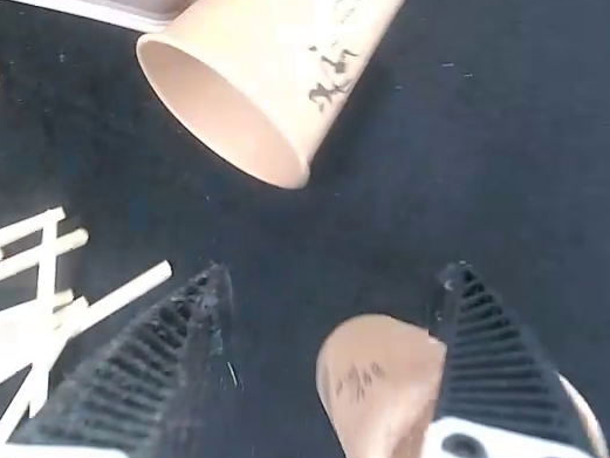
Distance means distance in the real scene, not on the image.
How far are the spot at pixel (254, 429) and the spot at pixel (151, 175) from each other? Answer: 11.7 cm
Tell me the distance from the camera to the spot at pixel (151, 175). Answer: 21.4 cm
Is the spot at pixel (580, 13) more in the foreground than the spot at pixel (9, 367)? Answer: no
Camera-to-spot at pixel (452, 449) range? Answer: 7.8 cm
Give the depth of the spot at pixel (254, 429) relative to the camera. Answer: 23.0 cm
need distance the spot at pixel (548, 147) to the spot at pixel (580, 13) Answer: 6.9 cm
